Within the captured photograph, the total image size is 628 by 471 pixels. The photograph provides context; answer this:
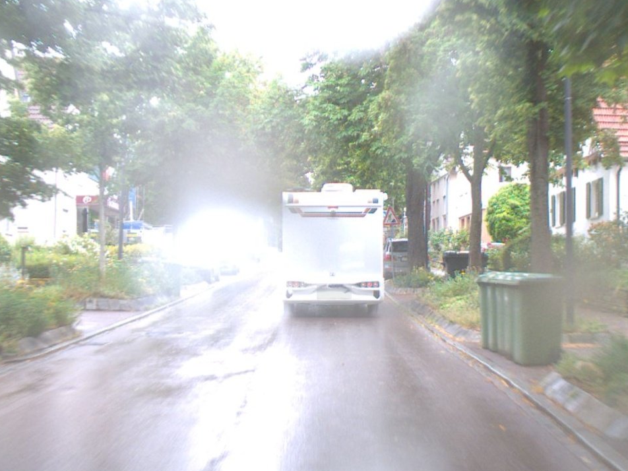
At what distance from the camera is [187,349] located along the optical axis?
15650 millimetres

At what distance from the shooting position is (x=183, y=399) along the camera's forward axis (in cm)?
1069

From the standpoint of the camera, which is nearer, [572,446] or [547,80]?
[572,446]

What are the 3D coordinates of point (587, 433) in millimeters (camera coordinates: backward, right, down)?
(-8276, 2144, 1479)

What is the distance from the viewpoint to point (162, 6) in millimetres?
18092

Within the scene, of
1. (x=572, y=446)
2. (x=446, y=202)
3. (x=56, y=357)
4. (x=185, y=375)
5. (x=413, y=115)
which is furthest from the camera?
(x=446, y=202)

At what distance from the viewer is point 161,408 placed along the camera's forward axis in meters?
10.1

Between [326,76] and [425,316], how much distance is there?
1498 centimetres

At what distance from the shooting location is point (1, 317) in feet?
50.1

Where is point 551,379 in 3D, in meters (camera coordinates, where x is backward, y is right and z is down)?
(-10.74, 2.41, 1.40)

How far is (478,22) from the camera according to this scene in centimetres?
1568

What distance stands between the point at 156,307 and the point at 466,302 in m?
8.82

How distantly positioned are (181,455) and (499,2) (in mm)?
5753

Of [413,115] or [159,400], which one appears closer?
[159,400]

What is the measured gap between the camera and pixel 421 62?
91.7ft

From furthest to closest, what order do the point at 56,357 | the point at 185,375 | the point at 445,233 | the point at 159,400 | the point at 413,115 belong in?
the point at 445,233
the point at 413,115
the point at 56,357
the point at 185,375
the point at 159,400

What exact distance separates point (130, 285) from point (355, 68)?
11356mm

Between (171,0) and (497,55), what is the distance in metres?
5.42

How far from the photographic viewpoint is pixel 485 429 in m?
8.90

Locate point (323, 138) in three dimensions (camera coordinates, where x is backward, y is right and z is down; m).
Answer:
(-33.73, 0.32, -2.91)

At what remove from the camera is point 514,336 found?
13.5 metres

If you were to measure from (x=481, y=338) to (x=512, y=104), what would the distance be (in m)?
4.44

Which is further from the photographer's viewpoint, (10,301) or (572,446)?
(10,301)
